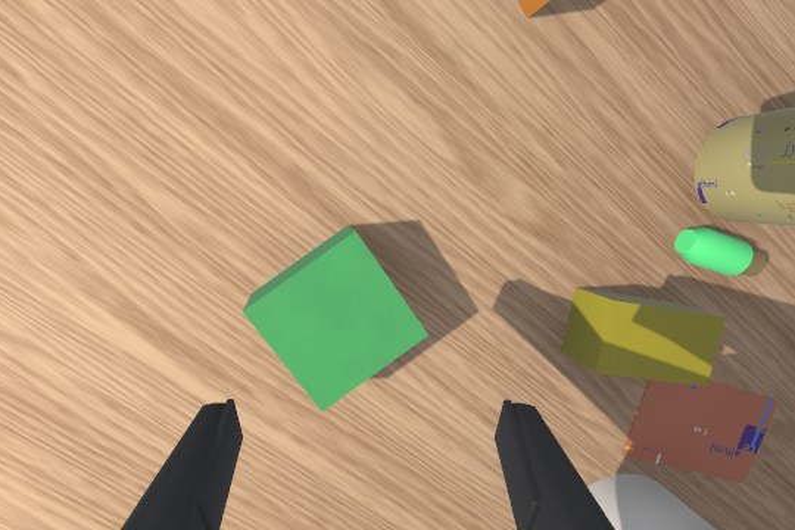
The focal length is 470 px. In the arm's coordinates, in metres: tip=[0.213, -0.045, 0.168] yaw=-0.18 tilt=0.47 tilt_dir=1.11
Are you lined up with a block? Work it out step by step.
Block: at (334, 318)
Spot straight below the gripper: (341, 322)
Offset right in the picture ≈ -0.003 m
Offset up in the picture ≈ 0.003 m
Picture right, in the arm's axes = (cos(yaw), sin(yaw)) = (cos(-0.18), sin(-0.18)) = (0.984, -0.179)
Picture up, in the arm's axes = (-sin(yaw), cos(yaw)) = (0.179, 0.984)
Move = offset right × picture right + offset up × picture up = -0.003 × (0.984, -0.179) + 0.003 × (0.179, 0.984) = (-0.002, 0.003) m
New position = tip + move = (0.213, -0.045) + (-0.002, 0.003) = (0.211, -0.042) m
Distance to move = √((-0.002)² + 0.003²) = 0.004 m
Lined up (within 0.02 m)? 0.004 < 0.02, so yes
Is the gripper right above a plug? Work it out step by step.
Plug: at (719, 252)
Spot straight below the gripper: (341, 322)
Offset right in the picture ≈ 0.188 m
Offset up in the picture ≈ 0.025 m
Picture right, in the arm's axes = (cos(yaw), sin(yaw)) = (cos(-0.18), sin(-0.18)) = (0.984, -0.179)
Picture up, in the arm's axes = (-sin(yaw), cos(yaw)) = (0.179, 0.984)
Move = offset right × picture right + offset up × picture up = 0.188 × (0.984, -0.179) + 0.025 × (0.179, 0.984) = (0.189, -0.009) m
New position = tip + move = (0.213, -0.045) + (0.189, -0.009) = (0.402, -0.054) m
Distance to move = √(0.189² + (-0.009)²) = 0.189 m
Lined up (within 0.02 m)? 0.189 ≥ 0.02, so no
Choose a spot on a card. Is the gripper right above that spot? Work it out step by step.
Card: at (700, 427)
Spot straight below the gripper: (341, 322)
Offset right in the picture ≈ 0.207 m
Offset up in the picture ≈ -0.078 m
Picture right, in the arm's axes = (cos(yaw), sin(yaw)) = (cos(-0.18), sin(-0.18)) = (0.984, -0.179)
Picture up, in the arm's axes = (-sin(yaw), cos(yaw)) = (0.179, 0.984)
Move = offset right × picture right + offset up × picture up = 0.207 × (0.984, -0.179) + (-0.078) × (0.179, 0.984) = (0.190, -0.114) m
New position = tip + move = (0.213, -0.045) + (0.190, -0.114) = (0.403, -0.159) m
Distance to move = √(0.190² + (-0.114)²) = 0.222 m
Lined up (within 0.02 m)? 0.222 ≥ 0.02, so no
